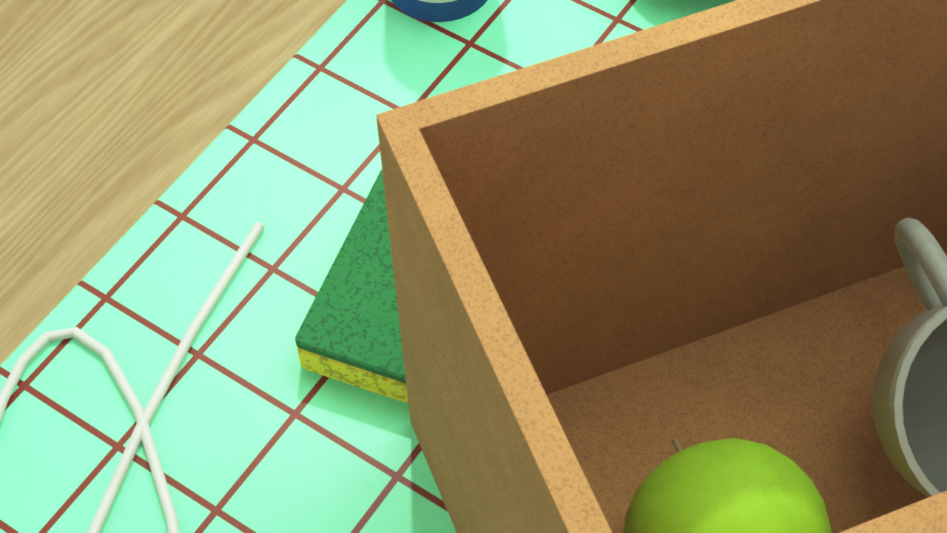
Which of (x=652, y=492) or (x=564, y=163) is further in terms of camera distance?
(x=652, y=492)

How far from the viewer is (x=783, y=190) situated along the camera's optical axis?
2.092 ft

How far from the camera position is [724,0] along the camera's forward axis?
83.7 cm

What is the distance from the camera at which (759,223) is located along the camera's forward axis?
65.2 cm

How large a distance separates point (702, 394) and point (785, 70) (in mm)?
187

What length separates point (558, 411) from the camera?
2.294 ft

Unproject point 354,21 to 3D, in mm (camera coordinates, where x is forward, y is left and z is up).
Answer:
(834, 64, 131)

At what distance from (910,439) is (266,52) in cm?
118.8

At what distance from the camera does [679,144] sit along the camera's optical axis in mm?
581

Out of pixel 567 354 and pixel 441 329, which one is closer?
pixel 441 329

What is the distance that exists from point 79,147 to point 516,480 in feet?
4.110

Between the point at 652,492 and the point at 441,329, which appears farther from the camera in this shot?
the point at 652,492

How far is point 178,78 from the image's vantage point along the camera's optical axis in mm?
1698

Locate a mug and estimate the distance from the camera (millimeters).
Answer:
(922, 371), 646 millimeters

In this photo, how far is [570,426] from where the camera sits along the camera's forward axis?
0.695 m

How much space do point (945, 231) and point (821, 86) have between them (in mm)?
173

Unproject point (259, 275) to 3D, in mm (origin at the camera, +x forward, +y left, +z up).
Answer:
(746, 103, -4)

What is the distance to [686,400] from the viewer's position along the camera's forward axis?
701 millimetres
